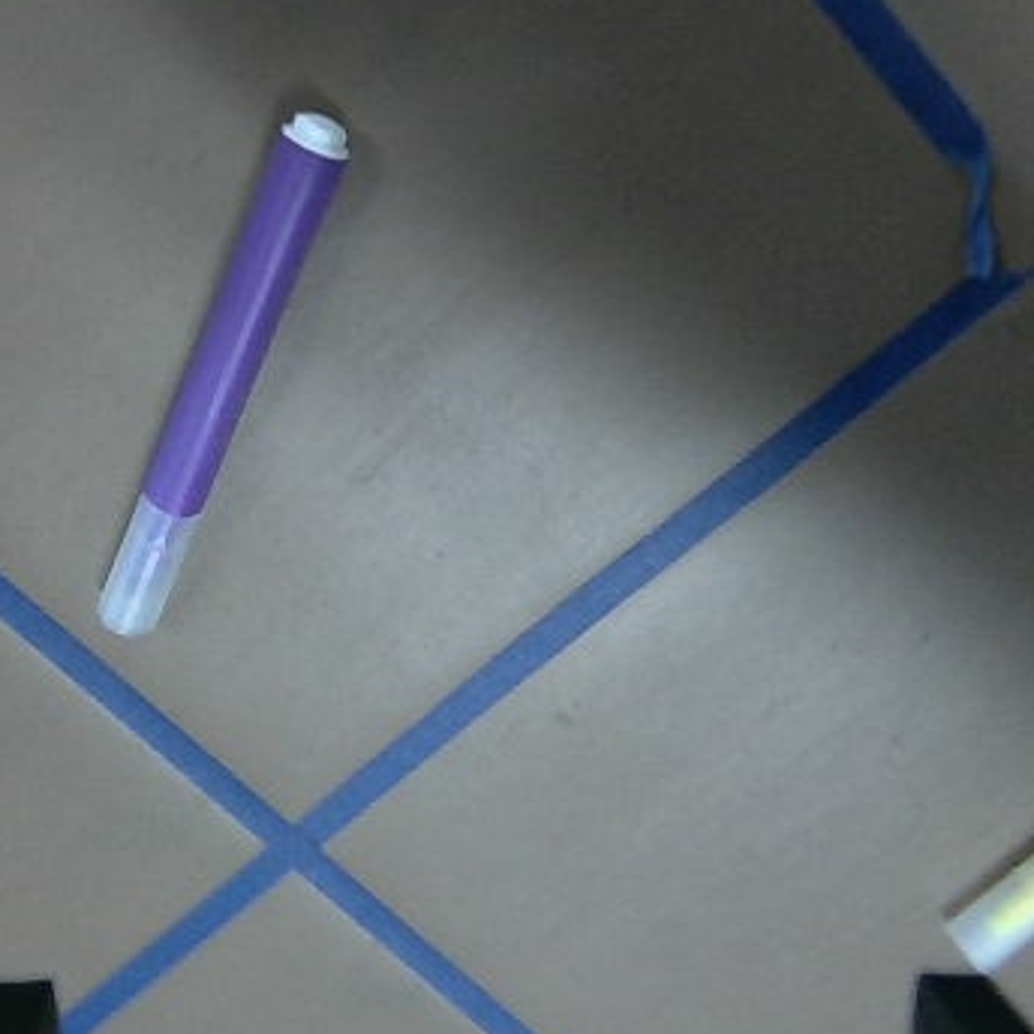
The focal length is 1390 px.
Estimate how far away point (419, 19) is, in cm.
29.7
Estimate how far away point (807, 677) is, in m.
0.353
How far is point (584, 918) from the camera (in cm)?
38.4
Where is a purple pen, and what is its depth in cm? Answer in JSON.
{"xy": [311, 145], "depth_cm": 29.7}
